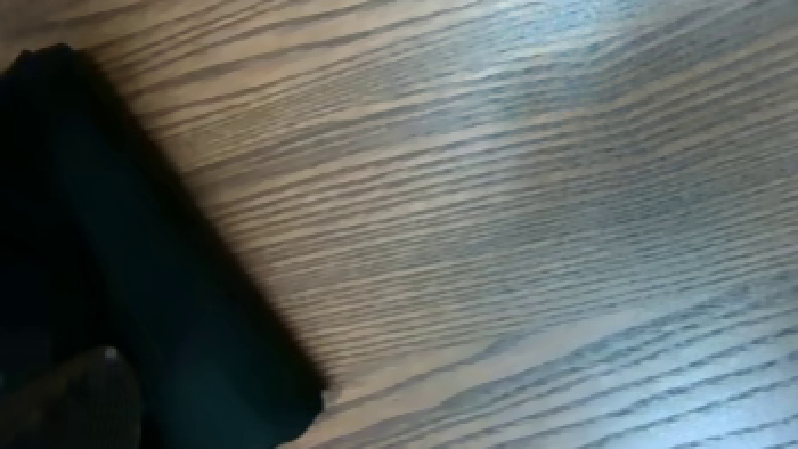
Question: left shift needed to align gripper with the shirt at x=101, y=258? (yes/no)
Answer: yes

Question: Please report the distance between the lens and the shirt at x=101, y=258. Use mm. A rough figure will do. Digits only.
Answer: 267

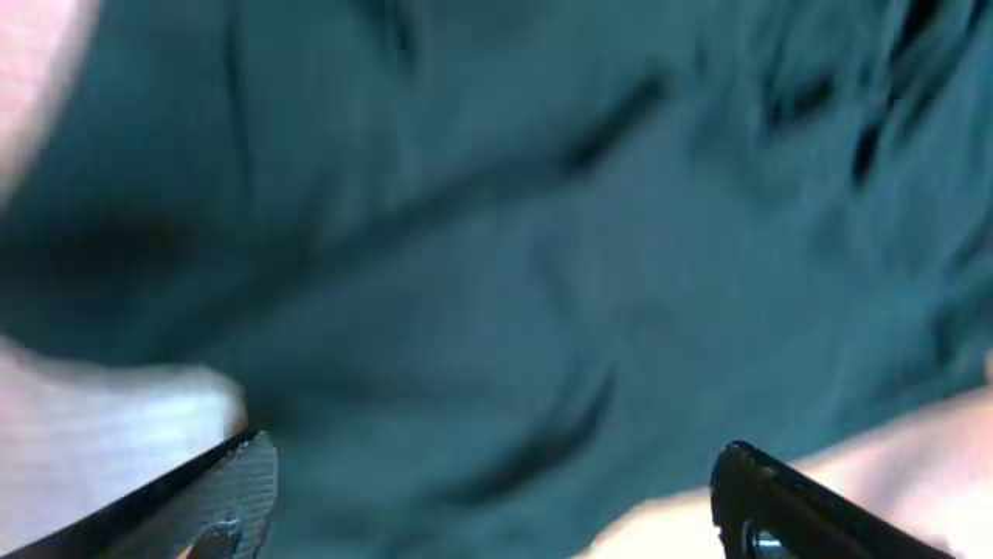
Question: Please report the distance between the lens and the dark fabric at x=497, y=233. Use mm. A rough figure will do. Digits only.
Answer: 238

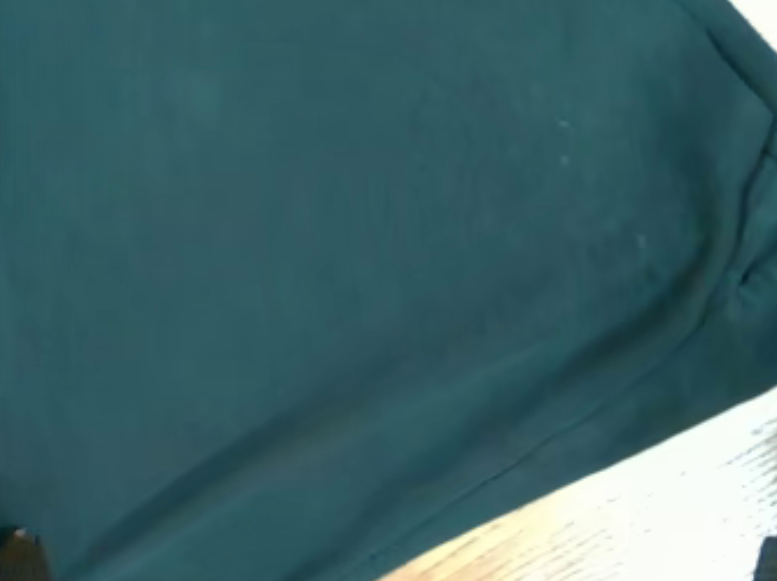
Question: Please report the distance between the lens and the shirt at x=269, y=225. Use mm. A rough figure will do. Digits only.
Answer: 336

